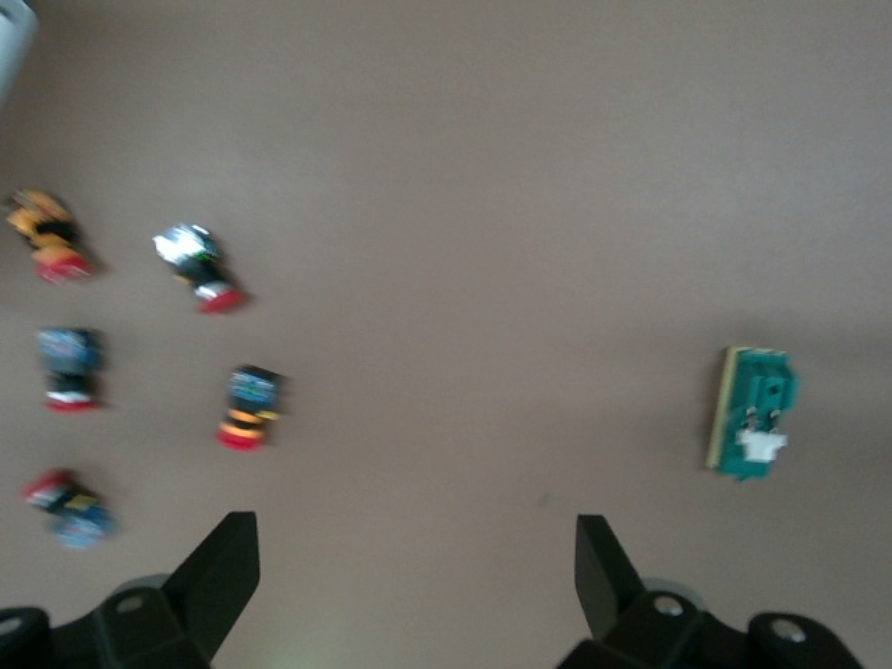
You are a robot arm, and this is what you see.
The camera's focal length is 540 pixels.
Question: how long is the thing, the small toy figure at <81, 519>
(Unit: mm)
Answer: 85 millimetres.

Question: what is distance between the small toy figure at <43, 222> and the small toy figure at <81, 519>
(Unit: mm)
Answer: 285 millimetres.

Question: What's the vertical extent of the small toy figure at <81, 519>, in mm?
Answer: 26 millimetres.

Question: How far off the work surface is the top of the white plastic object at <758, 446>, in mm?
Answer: 44 millimetres.

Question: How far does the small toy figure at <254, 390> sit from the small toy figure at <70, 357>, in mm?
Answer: 173 millimetres.

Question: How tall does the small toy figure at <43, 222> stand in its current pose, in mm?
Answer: 34 millimetres.

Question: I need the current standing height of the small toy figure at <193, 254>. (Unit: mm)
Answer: 28 millimetres.

